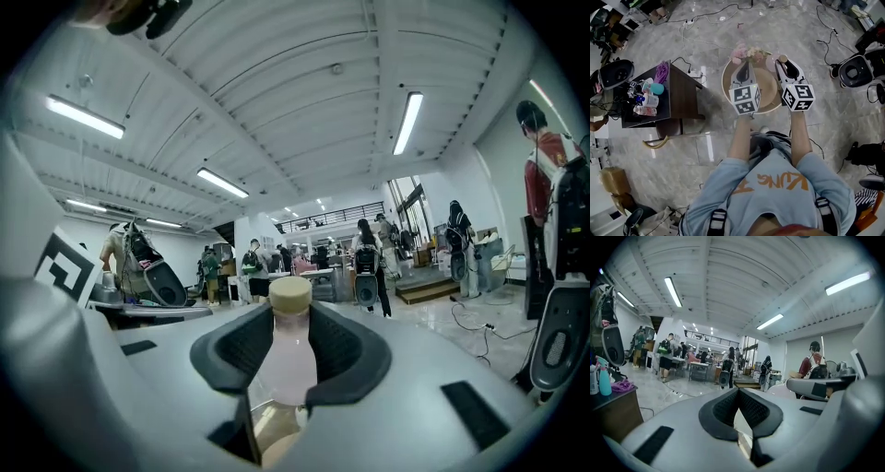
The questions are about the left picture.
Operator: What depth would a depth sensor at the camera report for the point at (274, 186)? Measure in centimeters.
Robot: 315 centimetres
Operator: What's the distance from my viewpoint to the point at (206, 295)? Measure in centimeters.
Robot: 386 centimetres
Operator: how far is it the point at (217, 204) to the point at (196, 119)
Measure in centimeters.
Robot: 226 centimetres
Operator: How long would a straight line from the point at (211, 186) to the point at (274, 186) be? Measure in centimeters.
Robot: 142 centimetres
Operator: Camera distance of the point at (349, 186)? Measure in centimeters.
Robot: 314 centimetres
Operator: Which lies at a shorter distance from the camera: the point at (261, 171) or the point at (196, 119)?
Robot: the point at (196, 119)
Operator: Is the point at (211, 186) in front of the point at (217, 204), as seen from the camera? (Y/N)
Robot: Y
